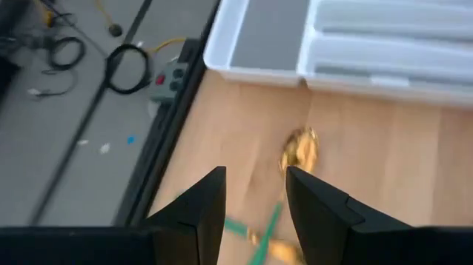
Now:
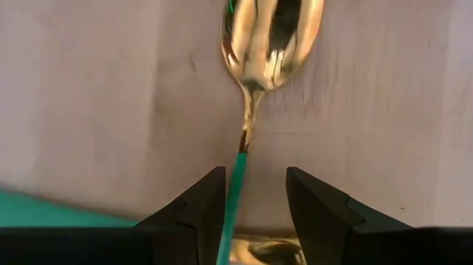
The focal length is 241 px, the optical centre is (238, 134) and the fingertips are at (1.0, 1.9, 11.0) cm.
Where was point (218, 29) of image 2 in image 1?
[278, 156]
